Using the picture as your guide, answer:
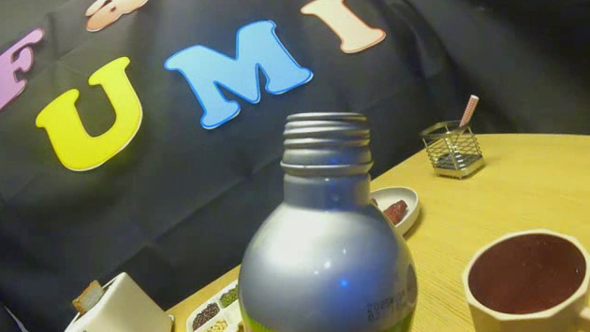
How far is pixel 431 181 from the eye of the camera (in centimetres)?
56.7

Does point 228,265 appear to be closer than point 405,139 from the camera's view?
Yes

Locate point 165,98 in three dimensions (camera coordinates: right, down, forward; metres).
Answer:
(-0.330, -0.216, 0.730)

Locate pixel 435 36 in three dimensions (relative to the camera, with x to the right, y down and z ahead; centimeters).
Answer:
(43.6, -54.1, 88.1)

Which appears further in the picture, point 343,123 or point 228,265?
point 228,265

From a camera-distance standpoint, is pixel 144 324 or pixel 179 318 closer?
pixel 144 324

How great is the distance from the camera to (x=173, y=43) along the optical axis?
756 mm

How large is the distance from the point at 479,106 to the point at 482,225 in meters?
0.699

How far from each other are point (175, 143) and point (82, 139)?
265 millimetres

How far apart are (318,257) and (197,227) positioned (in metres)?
0.687

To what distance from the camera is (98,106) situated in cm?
68.4

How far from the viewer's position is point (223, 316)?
0.404 meters

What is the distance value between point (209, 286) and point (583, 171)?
2.555ft

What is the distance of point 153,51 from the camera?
2.428 ft

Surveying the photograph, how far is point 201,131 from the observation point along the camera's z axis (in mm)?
743

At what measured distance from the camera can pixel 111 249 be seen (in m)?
0.647

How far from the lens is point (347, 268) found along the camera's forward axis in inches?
3.11

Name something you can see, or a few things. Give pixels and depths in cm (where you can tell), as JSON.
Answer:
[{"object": "wire holder", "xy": [453, 149]}, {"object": "black cloth wall", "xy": [95, 200], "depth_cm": 65.1}, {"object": "cream cup", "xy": [531, 308]}, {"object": "bottle", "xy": [327, 294], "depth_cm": 7.6}, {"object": "small dish", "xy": [397, 208], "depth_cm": 49.3}]
